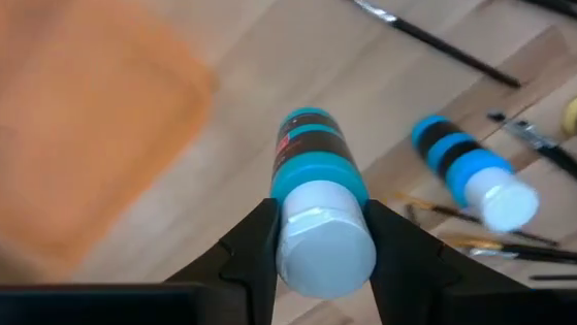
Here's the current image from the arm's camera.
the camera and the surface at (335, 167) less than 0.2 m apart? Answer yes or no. Yes.
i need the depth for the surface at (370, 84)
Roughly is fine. 0.23 m.
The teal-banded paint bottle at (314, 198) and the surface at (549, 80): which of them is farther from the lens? The surface at (549, 80).
